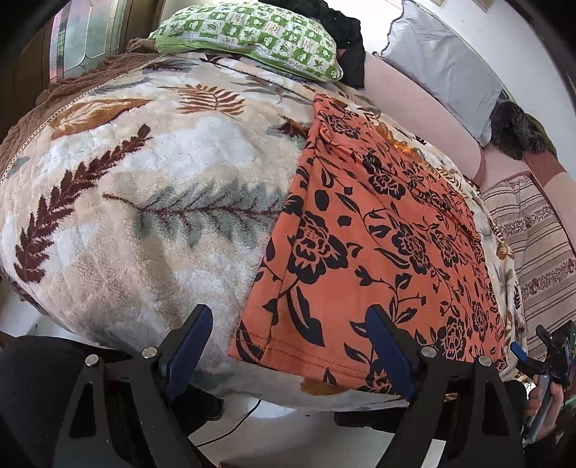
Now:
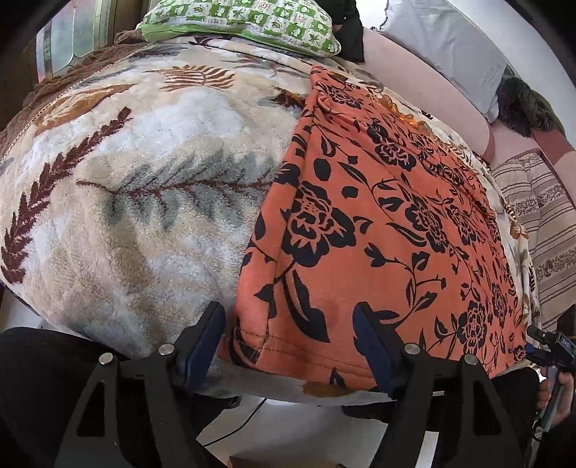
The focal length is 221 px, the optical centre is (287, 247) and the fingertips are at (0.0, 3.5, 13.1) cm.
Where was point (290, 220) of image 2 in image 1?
[295, 245]
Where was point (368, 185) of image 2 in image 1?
[360, 215]
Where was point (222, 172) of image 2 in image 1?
[238, 199]
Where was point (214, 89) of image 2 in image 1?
[227, 117]
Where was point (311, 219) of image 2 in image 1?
[312, 245]
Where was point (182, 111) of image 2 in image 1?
[200, 137]
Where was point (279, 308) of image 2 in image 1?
[282, 317]
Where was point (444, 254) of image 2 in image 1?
[426, 275]
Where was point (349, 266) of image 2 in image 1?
[342, 285]
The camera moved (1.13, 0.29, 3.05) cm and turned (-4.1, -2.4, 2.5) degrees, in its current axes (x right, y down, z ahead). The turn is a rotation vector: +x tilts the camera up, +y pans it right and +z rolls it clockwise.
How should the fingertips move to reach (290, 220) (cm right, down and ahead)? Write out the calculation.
In image 1: (295, 245)
Lens distortion: small
With the camera's turn undone = (295, 245) rotated by (4.1, 2.4, -2.5) degrees = (304, 229)
Shift in x = 304 - 290 = 14 px
Pixels from centre = 304 - 287 = 17 px
Depth = (focal length · move right - pixels from centre · move ahead) / shift = (221 · 1.13 - 17 · 3.05) / 14 = (249.73 - 51.85) / 14 = 197.88 / 14 = 14.1 cm
Right of the camera = (x - centre x) · depth / focal length = (290 - 287) · 14.1 / 221 = 0.2 cm
Down from the camera = (y - centre y) · depth / focal length = (220 - 247) · 14.1 / 221 = -1.7 cm
Offset = (right, down, depth) - fingertips = (0.2, -1.7, 14.1) - (0.0, 3.5, 13.1) = (0.2, -5.2, 1.0) cm
Is that point where the fingertips would close? no
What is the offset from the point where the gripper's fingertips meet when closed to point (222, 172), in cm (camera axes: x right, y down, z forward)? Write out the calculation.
In image 1: (238, 199)
Lens distortion: too large to triangulate
Depth ≈ 14.9 cm
Right of the camera ≈ -4.7 cm
Down from the camera ≈ -5.5 cm
Offset = (right, down, depth) - fingertips = (-4.7, -5.5, 14.9) - (0.0, 3.5, 13.1) = (-4.7, -9.0, 1.8) cm
Is that point where the fingertips would close? no
